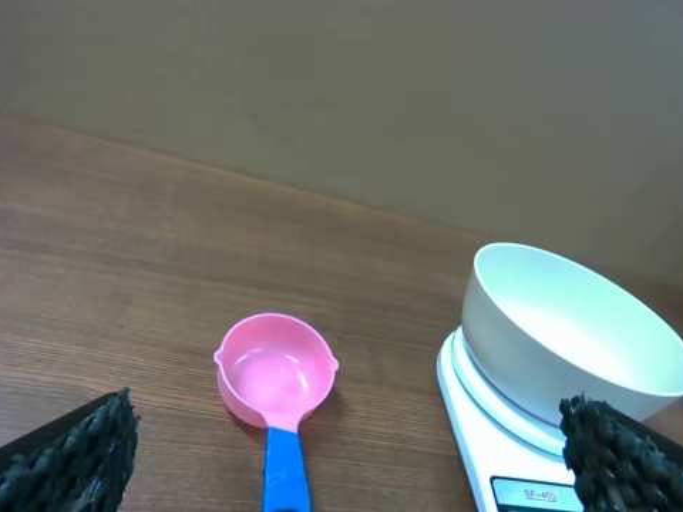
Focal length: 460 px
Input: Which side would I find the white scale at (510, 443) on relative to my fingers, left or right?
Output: right
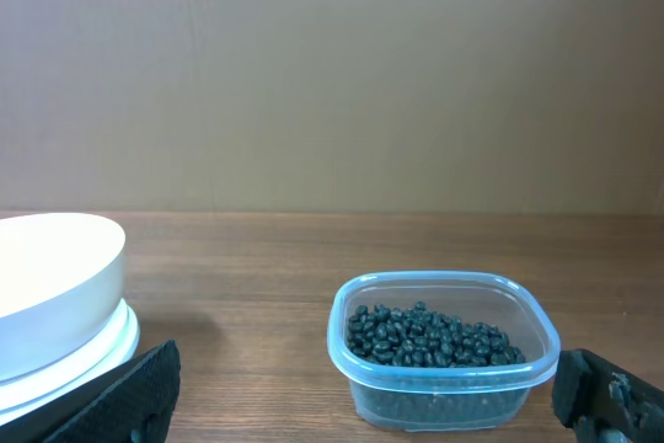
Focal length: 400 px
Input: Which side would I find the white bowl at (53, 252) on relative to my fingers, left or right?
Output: left
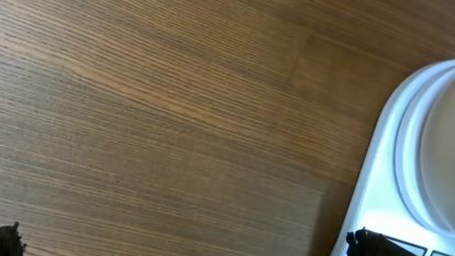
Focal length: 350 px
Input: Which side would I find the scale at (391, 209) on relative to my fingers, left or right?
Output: right
